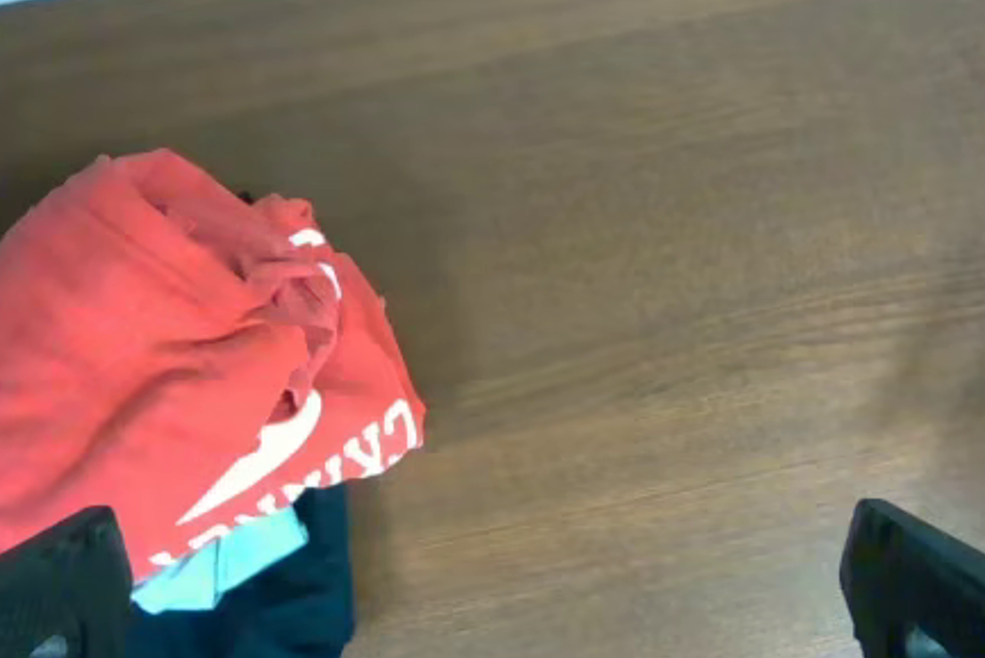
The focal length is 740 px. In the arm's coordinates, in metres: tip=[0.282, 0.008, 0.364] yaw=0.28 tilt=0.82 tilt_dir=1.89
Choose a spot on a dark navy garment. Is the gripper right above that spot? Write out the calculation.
Dark navy garment: at (280, 611)
Spot straight below the gripper: (517, 556)
Gap right in the image ≈ -0.126 m
Gap up in the image ≈ -0.029 m
Image right, in the arm's axes = (cos(yaw), sin(yaw)) = (cos(0.28), sin(0.28)) = (0.961, 0.276)
Image up, in the arm's axes = (-sin(yaw), cos(yaw)) = (-0.276, 0.961)
Move = gap right · image right + gap up · image up = -0.126 · (0.961, 0.276) + (-0.029) · (-0.276, 0.961) = (-0.113, -0.063) m
New position = tip + move = (0.282, 0.008) + (-0.113, -0.063) = (0.169, -0.055) m
Distance to move = √((-0.113)² + (-0.063)²) = 0.129 m
Lined up (within 0.02 m)? 0.129 ≥ 0.02, so no
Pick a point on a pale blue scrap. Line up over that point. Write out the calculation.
Pale blue scrap: at (219, 563)
Spot straight below the gripper: (517, 556)
Gap right in the image ≈ -0.165 m
Gap up in the image ≈ -0.006 m
Image right, in the arm's axes = (cos(yaw), sin(yaw)) = (cos(0.28), sin(0.28)) = (0.961, 0.276)
Image up, in the arm's axes = (-sin(yaw), cos(yaw)) = (-0.276, 0.961)
Move = gap right · image right + gap up · image up = -0.165 · (0.961, 0.276) + (-0.006) · (-0.276, 0.961) = (-0.157, -0.051) m
New position = tip + move = (0.282, 0.008) + (-0.157, -0.051) = (0.125, -0.043) m
Distance to move = √((-0.157)² + (-0.051)²) = 0.165 m
Lined up already (within 0.02 m)? 0.165 ≥ 0.02, so no
